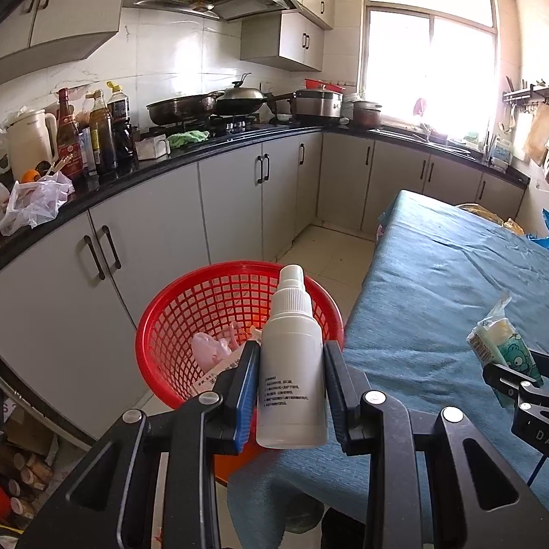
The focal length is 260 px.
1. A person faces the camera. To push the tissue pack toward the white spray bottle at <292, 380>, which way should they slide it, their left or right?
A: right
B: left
A
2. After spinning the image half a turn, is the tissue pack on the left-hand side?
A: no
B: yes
B
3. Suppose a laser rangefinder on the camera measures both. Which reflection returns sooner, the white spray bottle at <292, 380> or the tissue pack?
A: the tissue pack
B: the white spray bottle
B
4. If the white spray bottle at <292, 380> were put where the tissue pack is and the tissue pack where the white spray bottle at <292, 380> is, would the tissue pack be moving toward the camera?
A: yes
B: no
A
